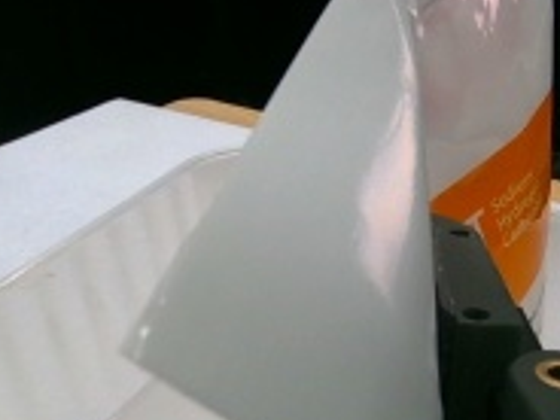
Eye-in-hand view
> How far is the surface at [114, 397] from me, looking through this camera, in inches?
8.4 inches.
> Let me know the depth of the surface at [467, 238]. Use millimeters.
102 millimeters.
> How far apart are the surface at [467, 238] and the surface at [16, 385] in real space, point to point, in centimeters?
13.9 centimeters.
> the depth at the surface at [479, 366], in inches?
3.0 inches.
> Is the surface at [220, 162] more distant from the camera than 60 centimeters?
No.
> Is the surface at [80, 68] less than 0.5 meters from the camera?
No.
